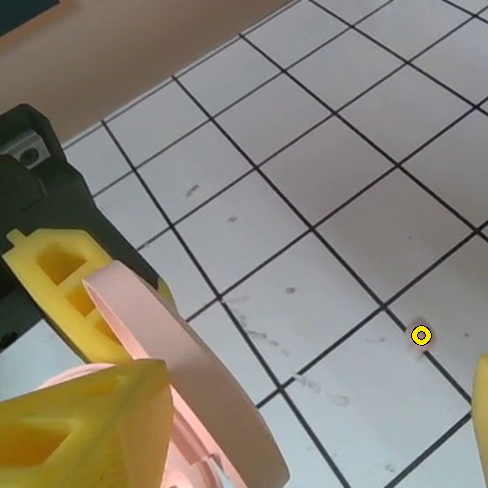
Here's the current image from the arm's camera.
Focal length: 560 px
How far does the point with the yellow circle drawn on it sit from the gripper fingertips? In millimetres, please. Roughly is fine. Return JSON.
{"result_mm": 338}

